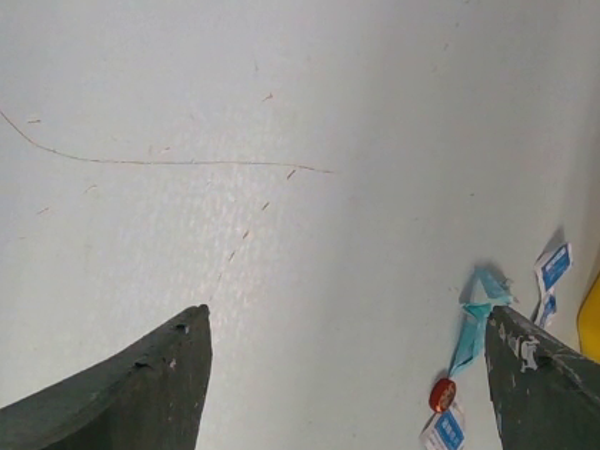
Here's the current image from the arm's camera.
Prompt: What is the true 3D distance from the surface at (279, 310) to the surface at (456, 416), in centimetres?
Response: around 24.2 centimetres

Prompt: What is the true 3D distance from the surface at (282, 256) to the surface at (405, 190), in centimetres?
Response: around 9.5 centimetres

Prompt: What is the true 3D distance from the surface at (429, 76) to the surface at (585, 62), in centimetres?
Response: around 22.2 centimetres

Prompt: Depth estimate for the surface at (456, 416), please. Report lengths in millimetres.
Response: around 470 millimetres

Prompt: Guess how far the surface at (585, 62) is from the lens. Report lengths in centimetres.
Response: around 48.2 centimetres

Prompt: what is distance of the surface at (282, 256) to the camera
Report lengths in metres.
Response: around 0.291 metres

